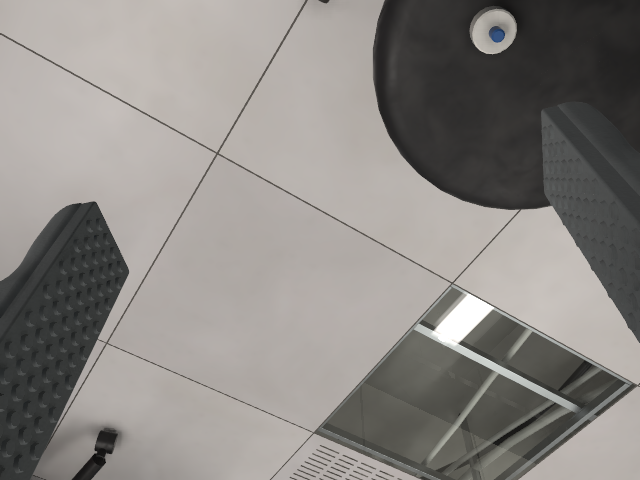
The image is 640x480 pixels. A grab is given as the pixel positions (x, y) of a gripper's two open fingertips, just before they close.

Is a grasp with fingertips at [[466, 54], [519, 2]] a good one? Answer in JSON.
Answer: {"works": true}

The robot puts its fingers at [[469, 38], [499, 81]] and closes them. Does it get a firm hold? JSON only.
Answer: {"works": false, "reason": "finger_hits_object"}

